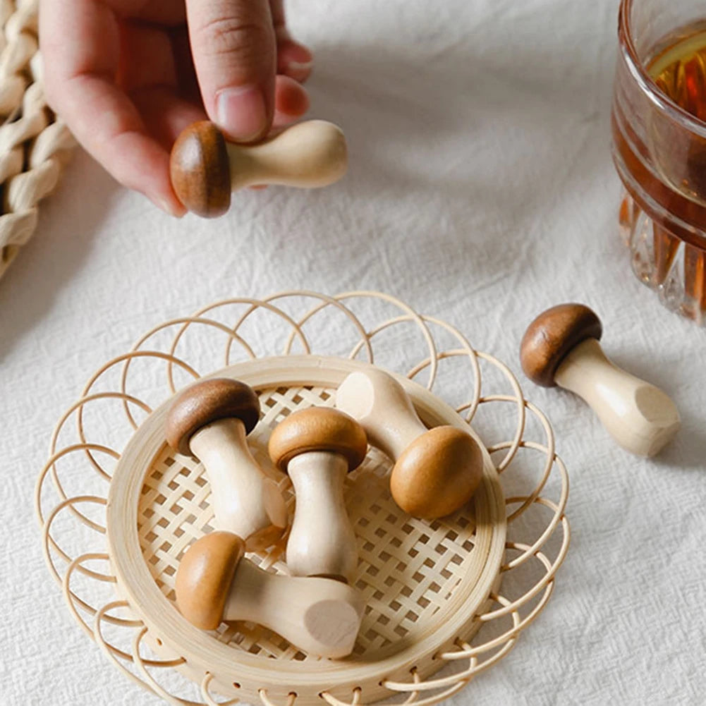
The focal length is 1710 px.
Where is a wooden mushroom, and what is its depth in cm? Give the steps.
Position in the image: (265, 598)
Edge pixels: (178, 568), (357, 629)
Size in pixels = sqrt((357 - 178)^2 + (629 - 568)^2) = 189 px
True size: about 4.8 cm
Depth = focal length * true size / size in pixels = 1710 * 4.8 / 189 = 43.4 cm
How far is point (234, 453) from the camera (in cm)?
45.8
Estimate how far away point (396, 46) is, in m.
0.593
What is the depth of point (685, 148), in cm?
47.3
